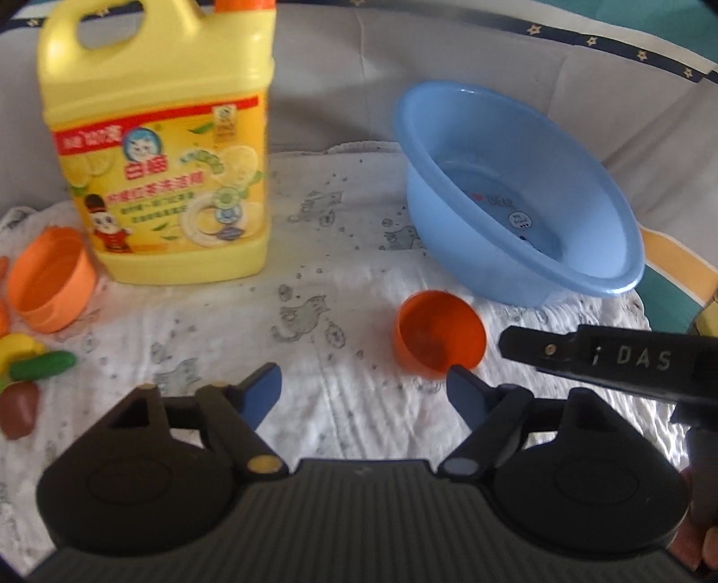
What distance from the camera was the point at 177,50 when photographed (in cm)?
11.3

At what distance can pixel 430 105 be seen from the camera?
0.958ft

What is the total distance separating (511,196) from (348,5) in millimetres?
291

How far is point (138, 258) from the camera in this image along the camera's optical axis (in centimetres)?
20.2

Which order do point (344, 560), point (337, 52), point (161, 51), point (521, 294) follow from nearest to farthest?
point (344, 560) → point (161, 51) → point (521, 294) → point (337, 52)

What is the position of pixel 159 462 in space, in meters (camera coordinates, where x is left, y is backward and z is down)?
(0.041, -0.052, 0.036)

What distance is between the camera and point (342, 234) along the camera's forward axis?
29.6 cm

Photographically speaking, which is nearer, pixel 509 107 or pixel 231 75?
pixel 231 75

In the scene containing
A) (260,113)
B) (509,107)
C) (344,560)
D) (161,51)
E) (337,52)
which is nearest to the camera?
(344,560)

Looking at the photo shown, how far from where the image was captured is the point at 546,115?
336 mm

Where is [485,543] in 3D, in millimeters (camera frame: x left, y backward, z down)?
(-20, -39, 41)

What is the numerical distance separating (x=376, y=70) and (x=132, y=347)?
34.4cm

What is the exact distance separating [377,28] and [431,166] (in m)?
0.19

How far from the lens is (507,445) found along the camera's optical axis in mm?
67

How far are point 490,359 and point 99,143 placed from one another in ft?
1.01

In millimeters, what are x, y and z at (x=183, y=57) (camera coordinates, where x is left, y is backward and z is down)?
(87, -116, -112)

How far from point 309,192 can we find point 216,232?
0.392 feet

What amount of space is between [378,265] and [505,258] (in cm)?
10.7

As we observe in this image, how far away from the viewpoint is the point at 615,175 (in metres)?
0.38

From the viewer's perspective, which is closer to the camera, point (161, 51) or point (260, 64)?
point (161, 51)

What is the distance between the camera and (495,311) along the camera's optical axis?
0.27 m

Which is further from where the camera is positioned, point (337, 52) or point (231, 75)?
point (337, 52)

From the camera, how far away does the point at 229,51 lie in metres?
0.12
